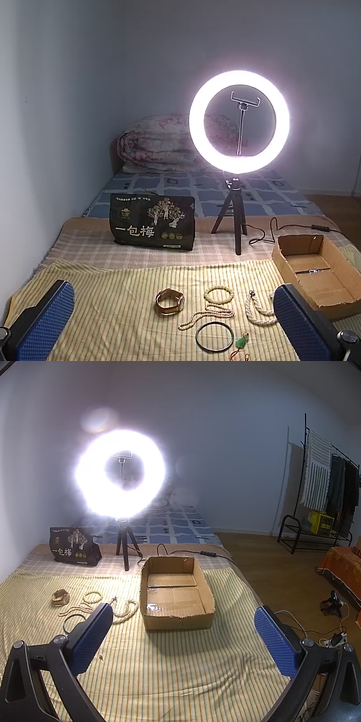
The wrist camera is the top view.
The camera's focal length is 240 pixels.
<question>Give the true size of the black snack bag at (151,223) along its longest axis. Give it in cm.</question>
<answer>approx. 24 cm</answer>
<question>need width of the black snack bag at (151,223)
Give it in cm.</question>
<answer>approx. 15 cm</answer>
<question>The folded quilt at (159,145) or the yellow striped cloth at (113,359), which one's closer?</question>
<answer>the yellow striped cloth</answer>
